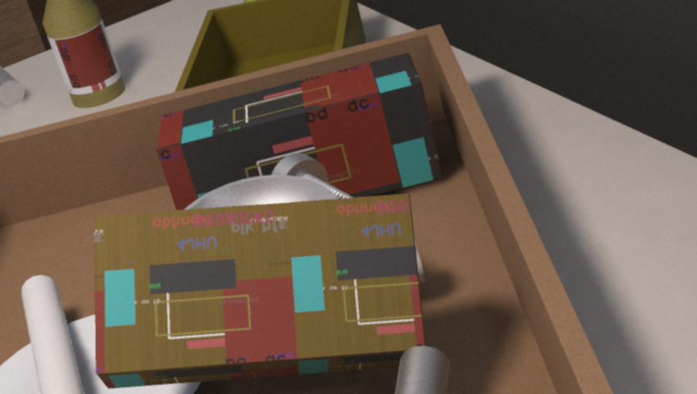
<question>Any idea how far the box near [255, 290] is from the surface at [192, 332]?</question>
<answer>Around 0.040 m</answer>
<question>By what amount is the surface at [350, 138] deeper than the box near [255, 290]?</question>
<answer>Around 0.220 m</answer>
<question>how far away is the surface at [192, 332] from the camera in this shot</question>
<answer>Around 0.672 m</answer>
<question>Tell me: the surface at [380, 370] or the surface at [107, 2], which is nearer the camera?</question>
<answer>The surface at [380, 370]</answer>
